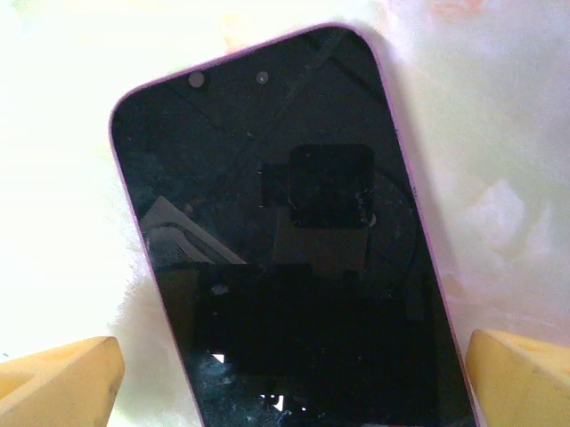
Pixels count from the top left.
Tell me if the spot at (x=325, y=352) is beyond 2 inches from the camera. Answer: yes
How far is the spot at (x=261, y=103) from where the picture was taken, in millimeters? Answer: approx. 95 millimeters
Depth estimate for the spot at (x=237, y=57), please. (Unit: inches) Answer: approx. 3.7 inches
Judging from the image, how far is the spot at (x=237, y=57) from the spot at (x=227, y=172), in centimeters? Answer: approx. 3.2 centimeters
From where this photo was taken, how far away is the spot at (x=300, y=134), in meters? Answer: approx. 0.095 meters
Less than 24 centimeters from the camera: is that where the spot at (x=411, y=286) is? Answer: yes
